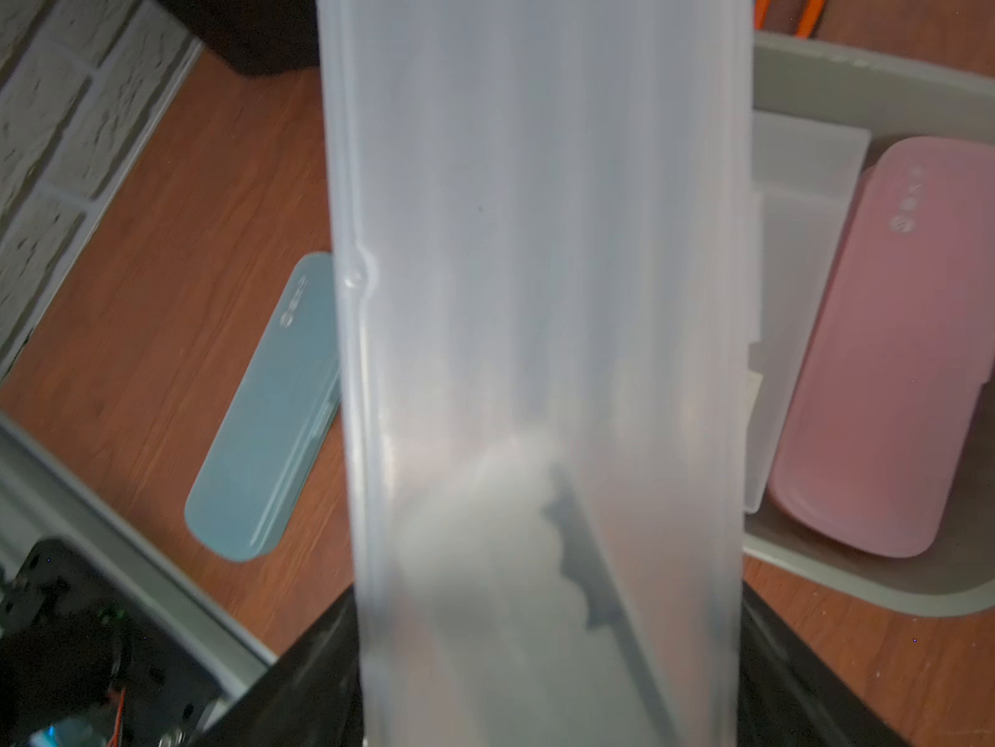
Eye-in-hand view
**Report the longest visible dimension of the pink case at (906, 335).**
Around 21.7 cm.

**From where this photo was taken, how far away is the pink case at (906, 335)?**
Around 22.5 cm.

